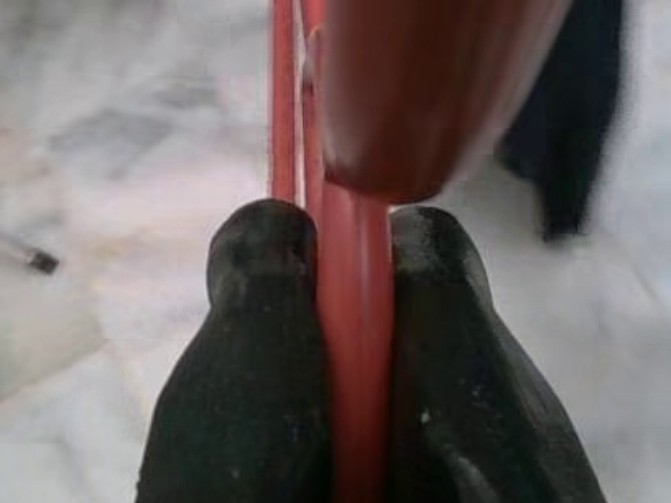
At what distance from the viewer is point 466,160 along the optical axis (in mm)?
73

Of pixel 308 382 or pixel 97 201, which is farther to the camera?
pixel 97 201

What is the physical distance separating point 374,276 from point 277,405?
1.8 cm

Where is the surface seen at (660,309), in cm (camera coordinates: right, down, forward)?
(33.6, 6.0, 71.0)

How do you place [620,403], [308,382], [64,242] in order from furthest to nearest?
[64,242], [620,403], [308,382]

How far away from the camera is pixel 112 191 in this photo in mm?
838

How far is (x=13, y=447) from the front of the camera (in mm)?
777

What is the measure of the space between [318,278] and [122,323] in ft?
2.525

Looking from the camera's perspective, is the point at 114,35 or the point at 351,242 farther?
the point at 114,35

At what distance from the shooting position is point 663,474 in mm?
675

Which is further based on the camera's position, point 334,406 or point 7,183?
point 7,183

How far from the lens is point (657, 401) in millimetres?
692

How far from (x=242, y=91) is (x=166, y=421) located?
2.723 ft

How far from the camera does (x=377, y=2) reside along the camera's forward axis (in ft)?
0.231

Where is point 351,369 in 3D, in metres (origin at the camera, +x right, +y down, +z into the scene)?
(0.001, 0.012, 0.067)

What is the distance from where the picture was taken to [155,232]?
816 millimetres

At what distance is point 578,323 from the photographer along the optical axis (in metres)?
0.721

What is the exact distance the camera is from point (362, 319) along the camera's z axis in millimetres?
68

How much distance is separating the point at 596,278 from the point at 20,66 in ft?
2.697

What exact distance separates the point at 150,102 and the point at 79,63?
0.452 feet

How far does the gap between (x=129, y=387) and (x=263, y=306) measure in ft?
2.494

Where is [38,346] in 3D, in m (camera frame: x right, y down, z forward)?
(-0.373, 0.119, 0.800)

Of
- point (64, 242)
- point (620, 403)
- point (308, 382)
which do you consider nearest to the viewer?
point (308, 382)
